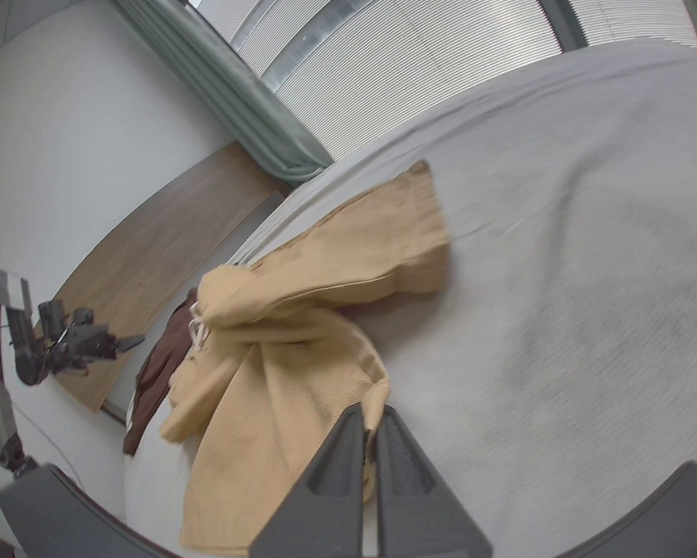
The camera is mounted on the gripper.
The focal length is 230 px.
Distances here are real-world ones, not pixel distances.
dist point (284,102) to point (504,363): 1.487 m.
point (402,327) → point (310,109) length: 1.355 m.
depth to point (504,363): 0.073 m.
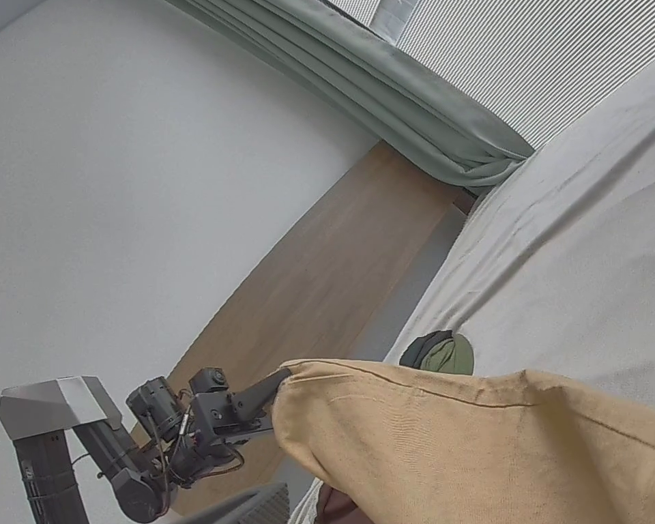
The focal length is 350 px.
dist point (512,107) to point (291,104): 0.880 m.
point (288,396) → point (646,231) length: 0.415 m.
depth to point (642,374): 0.189 m.
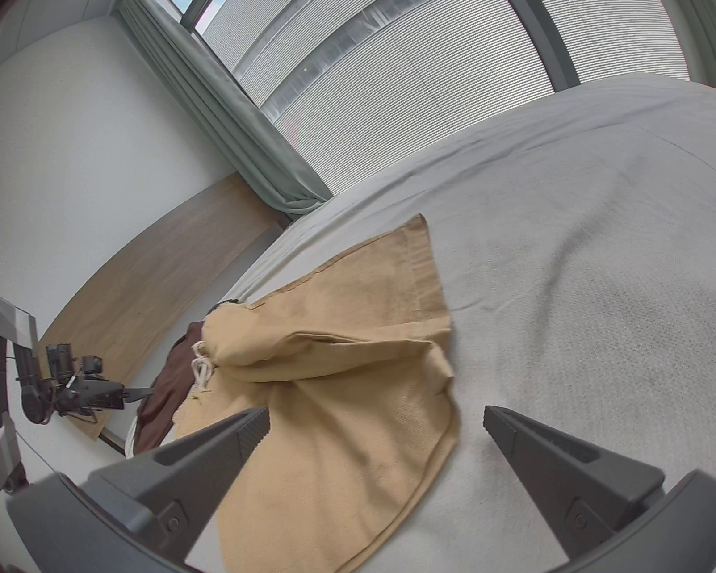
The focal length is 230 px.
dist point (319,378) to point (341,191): 1.286 m.
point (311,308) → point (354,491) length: 0.226 m.
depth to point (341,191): 1.293 m.
